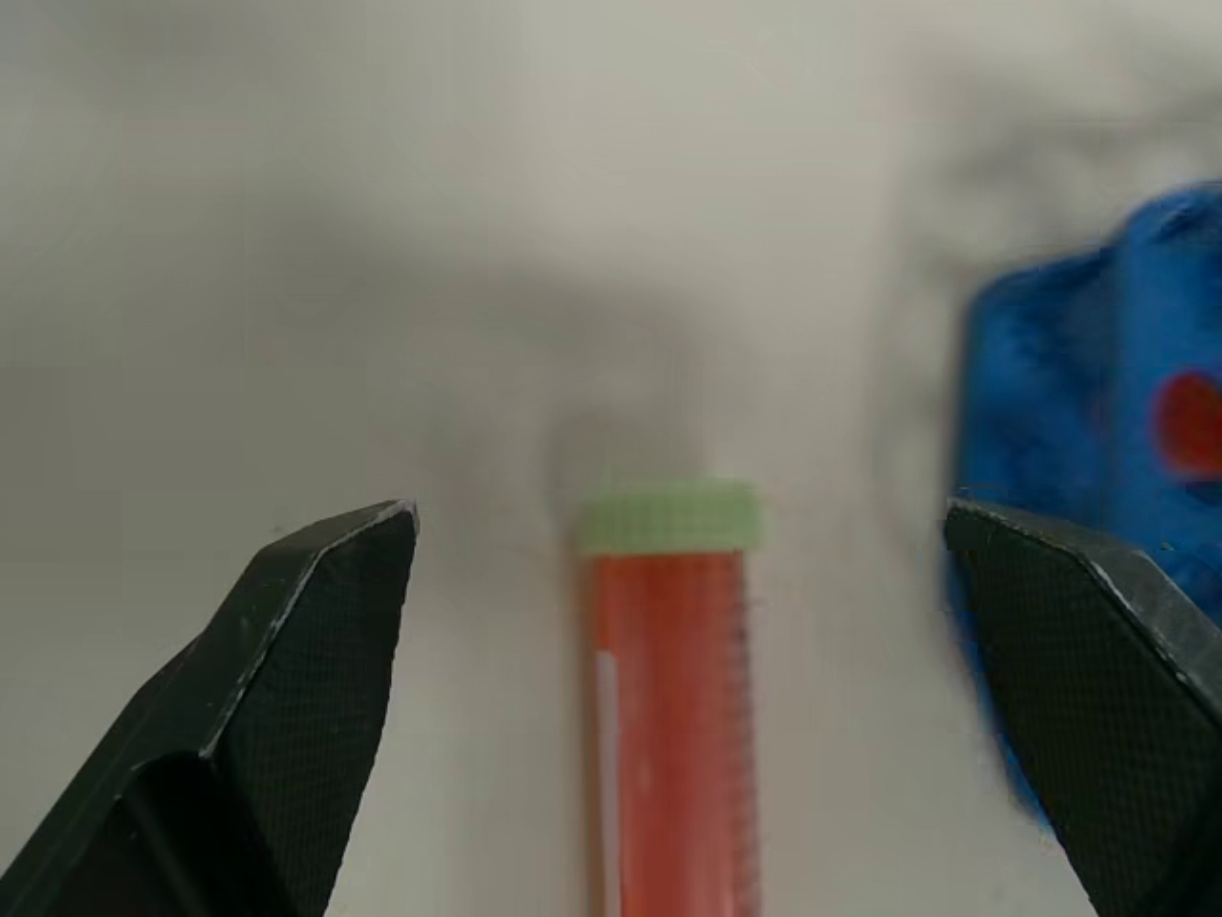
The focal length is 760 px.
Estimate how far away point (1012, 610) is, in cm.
8.3
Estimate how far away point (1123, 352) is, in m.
0.14
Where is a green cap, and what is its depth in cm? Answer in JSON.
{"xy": [669, 516], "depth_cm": 13.1}
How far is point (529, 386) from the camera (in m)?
0.14
